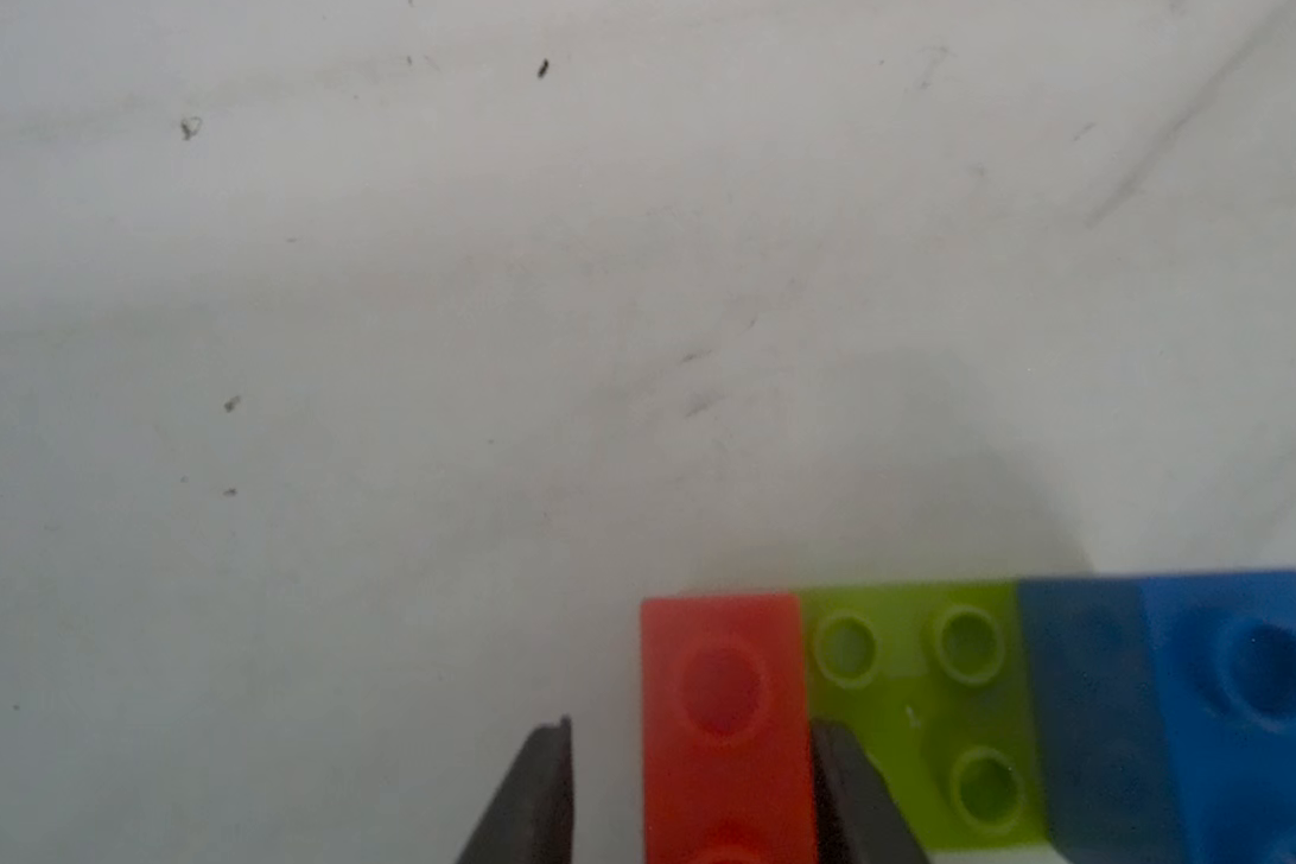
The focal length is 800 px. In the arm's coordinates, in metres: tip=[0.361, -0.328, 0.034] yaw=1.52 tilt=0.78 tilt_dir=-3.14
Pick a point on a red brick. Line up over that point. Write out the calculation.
Red brick: pixel (722, 800)
Going straight down, the gripper lands at: (693, 773)
Offset right in the picture ≈ 0.004 m
Offset up in the picture ≈ 0.003 m
Picture right, in the arm's axes = (cos(yaw), sin(yaw)) = (cos(1.52), sin(1.52)) = (0.051, 0.999)
Picture up, in the arm's axes = (-sin(yaw), cos(yaw)) = (-0.999, 0.051)
Move = offset right × picture right + offset up × picture up = 0.004 × (0.051, 0.999) + 0.003 × (-0.999, 0.051) = (-0.003, 0.004) m
New position = tip + move = (0.361, -0.328) + (-0.003, 0.004) = (0.358, -0.324) m
Length of the move = √((-0.003)² + 0.004²) = 0.005 m
Already lined up (within 0.02 m)? 0.005 < 0.02, so yes
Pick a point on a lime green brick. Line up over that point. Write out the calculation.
Lime green brick: pixel (920, 711)
Going straight down, the gripper lands at: (693, 773)
Offset right in the picture ≈ 0.030 m
Offset up in the picture ≈ 0.006 m
Picture right, in the arm's axes = (cos(yaw), sin(yaw)) = (cos(1.52), sin(1.52)) = (0.051, 0.999)
Picture up, in the arm's axes = (-sin(yaw), cos(yaw)) = (-0.999, 0.051)
Move = offset right × picture right + offset up × picture up = 0.030 × (0.051, 0.999) + 0.006 × (-0.999, 0.051) = (-0.004, 0.030) m
New position = tip + move = (0.361, -0.328) + (-0.004, 0.030) = (0.357, -0.298) m
Length of the move = √((-0.004)² + 0.030²) = 0.030 m
Already lined up (within 0.02 m)? 0.030 ≥ 0.02, so no
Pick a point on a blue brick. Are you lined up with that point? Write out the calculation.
Blue brick: pixel (1252, 774)
Going straight down, the gripper lands at: (693, 773)
Offset right in the picture ≈ 0.050 m
Offset up in the picture ≈ 0.006 m
Picture right, in the arm's axes = (cos(yaw), sin(yaw)) = (cos(1.52), sin(1.52)) = (0.051, 0.999)
Picture up, in the arm's axes = (-sin(yaw), cos(yaw)) = (-0.999, 0.051)
Move = offset right × picture right + offset up × picture up = 0.050 × (0.051, 0.999) + 0.006 × (-0.999, 0.051) = (-0.003, 0.050) m
New position = tip + move = (0.361, -0.328) + (-0.003, 0.050) = (0.358, -0.278) m
Length of the move = √((-0.003)² + 0.050²) = 0.050 m
Lined up (within 0.02 m)? 0.050 ≥ 0.02, so no
